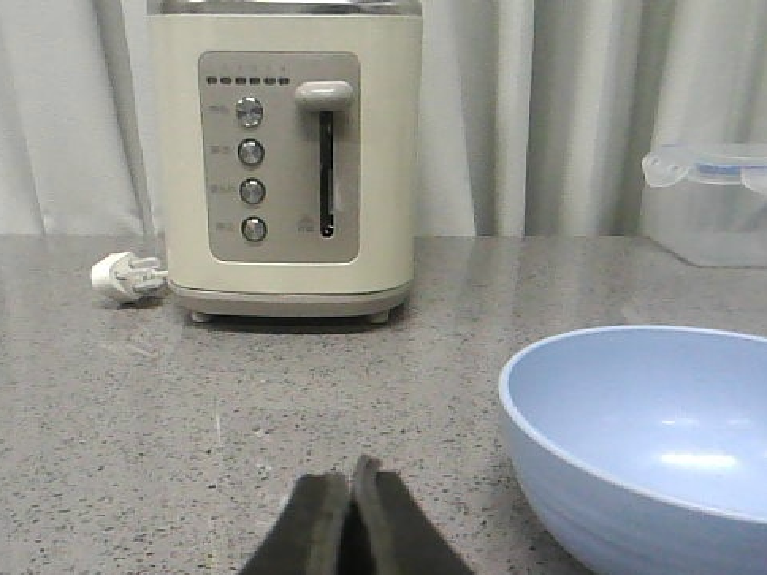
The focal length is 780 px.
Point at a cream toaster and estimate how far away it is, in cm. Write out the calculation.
Pixel: (286, 159)
Edges: (162, 161), (414, 161)
Apparent span = 414 - 162 = 252 px
True span ~ 13.9 cm
Depth = focal length * true span / apparent span = 780 * 13.9 / 252 = 43.0 cm
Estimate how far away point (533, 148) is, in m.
0.690
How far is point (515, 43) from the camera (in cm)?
63.7
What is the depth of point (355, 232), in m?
0.431
